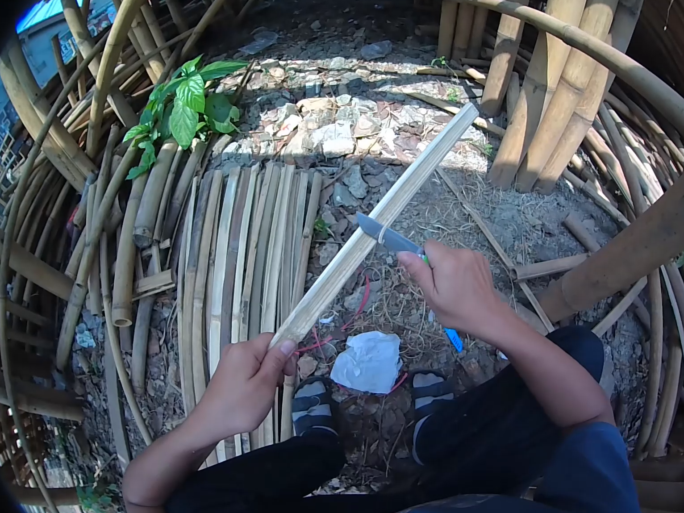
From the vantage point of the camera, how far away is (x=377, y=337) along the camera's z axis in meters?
0.633

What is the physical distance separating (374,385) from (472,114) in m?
0.597

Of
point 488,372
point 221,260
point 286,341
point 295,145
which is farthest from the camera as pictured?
point 295,145

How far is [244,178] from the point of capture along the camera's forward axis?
805 mm

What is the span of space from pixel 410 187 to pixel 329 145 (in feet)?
2.485

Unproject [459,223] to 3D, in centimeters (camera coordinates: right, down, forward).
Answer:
(35.1, -10.0, 76.8)

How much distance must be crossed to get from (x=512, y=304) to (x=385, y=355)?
34.4 centimetres

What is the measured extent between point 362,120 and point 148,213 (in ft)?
2.719

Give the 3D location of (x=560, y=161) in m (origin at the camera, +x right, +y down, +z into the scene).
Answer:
(0.685, -0.313, 0.628)

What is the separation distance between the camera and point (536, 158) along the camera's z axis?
0.651 m

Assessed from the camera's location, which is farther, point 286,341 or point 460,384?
point 460,384

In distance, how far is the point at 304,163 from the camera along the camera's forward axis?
0.948 m

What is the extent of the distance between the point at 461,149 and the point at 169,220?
1.084 m

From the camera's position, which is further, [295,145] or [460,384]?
[295,145]

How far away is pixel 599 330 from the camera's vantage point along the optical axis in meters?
0.498

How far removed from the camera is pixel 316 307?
26.9cm

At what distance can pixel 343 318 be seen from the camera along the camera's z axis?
0.707m

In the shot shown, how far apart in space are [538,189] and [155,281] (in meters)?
1.283

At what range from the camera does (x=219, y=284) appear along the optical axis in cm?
68.0

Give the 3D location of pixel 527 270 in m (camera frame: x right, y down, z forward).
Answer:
(0.462, 0.033, 0.575)

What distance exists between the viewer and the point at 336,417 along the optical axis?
1.986 feet

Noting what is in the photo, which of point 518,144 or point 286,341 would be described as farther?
point 518,144

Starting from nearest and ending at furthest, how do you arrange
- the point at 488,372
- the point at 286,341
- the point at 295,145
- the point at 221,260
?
the point at 286,341
the point at 488,372
the point at 221,260
the point at 295,145
